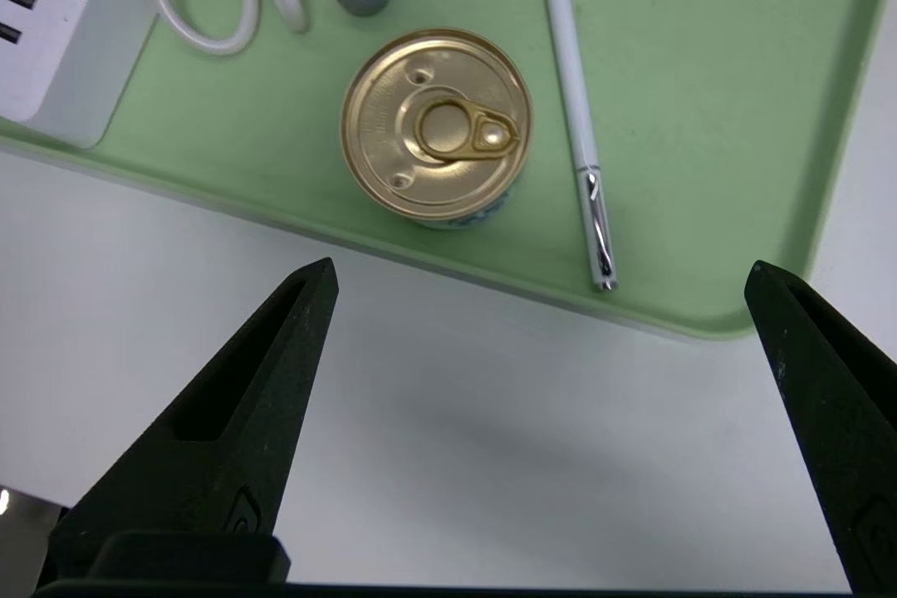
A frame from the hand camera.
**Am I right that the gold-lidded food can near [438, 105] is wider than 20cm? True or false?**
false

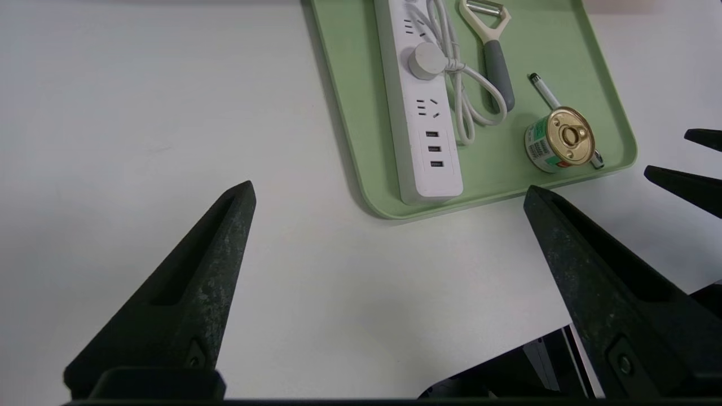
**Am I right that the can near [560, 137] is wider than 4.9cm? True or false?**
true

